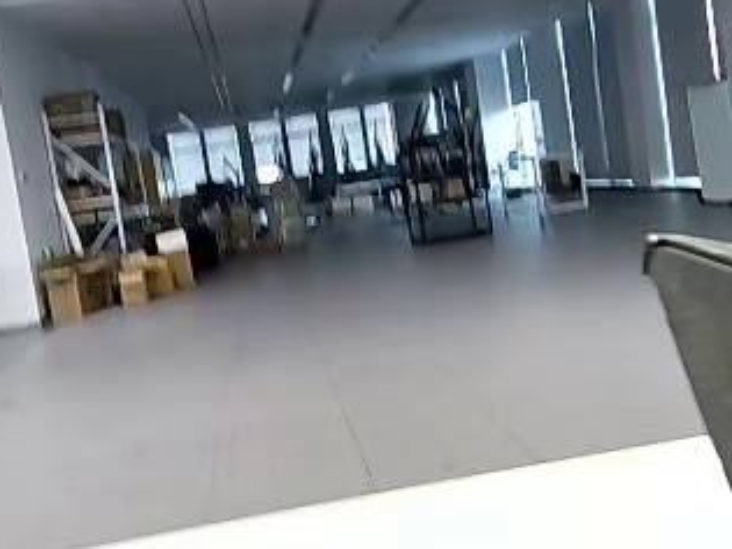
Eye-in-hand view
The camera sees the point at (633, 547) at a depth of 0.382 m.
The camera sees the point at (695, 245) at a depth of 0.081 m.
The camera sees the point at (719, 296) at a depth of 0.076 m.
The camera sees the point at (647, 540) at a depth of 0.385 m.
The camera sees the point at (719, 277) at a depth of 0.075 m.
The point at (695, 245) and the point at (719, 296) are 0.008 m apart.
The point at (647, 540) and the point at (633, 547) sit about 0.009 m from each other.
